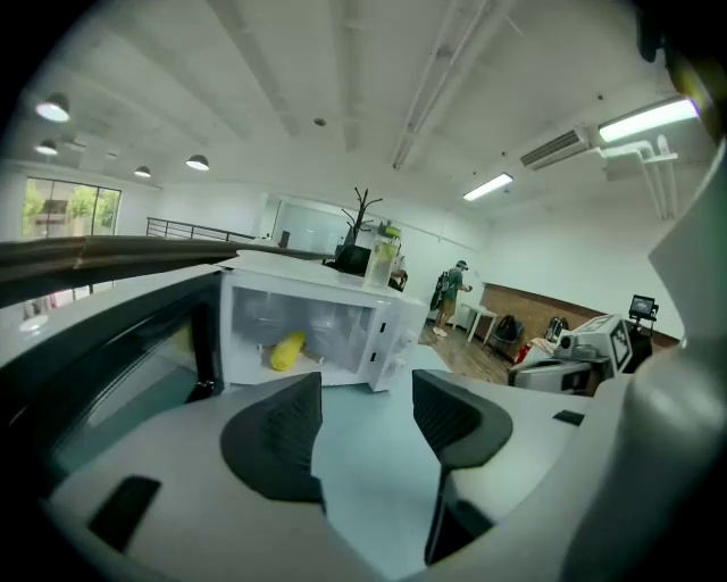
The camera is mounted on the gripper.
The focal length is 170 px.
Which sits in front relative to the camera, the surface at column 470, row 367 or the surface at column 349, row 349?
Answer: The surface at column 349, row 349.
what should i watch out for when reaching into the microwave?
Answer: don't bump the open door
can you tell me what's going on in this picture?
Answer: a gripper is in front of an open white microwave with a yellow item inside, in a bright room with a person standing in the background.
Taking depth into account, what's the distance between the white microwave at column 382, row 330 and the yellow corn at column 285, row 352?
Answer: 0.22 m.
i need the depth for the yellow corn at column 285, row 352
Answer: 0.35 m.
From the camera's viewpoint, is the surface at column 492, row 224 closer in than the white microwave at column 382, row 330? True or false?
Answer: False.
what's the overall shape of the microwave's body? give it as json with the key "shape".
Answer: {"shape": "rectangular box"}
